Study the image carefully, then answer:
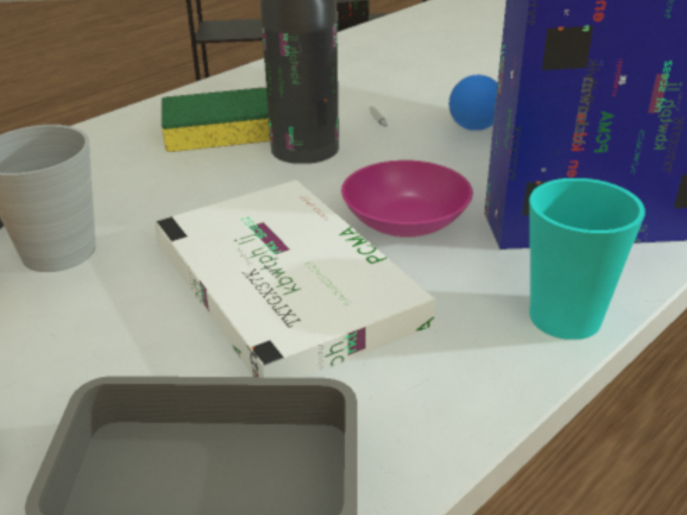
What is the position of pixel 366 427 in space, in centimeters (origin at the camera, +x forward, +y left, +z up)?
(46.5, -1.4, -10.3)

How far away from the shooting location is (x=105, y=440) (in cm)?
45.4

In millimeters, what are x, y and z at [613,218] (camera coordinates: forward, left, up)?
(523, -179, 26)

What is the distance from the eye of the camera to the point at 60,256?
1.961ft

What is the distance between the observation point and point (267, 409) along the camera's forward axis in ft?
1.50

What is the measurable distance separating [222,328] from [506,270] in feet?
0.73

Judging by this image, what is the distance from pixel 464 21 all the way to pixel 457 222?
55.2 centimetres

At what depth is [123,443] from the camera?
45.2cm

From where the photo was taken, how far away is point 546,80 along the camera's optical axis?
1.785ft

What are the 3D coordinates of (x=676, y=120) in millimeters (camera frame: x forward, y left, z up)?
(568, -240, 99)

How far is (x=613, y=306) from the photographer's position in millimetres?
561

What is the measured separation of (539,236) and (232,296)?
209mm

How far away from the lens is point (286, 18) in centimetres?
67.4

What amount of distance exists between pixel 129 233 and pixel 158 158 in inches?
5.61

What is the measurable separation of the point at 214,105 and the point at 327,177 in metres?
0.16

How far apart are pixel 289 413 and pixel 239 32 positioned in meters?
2.21

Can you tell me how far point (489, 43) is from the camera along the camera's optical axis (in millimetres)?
1030

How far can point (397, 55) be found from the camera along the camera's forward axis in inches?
39.49
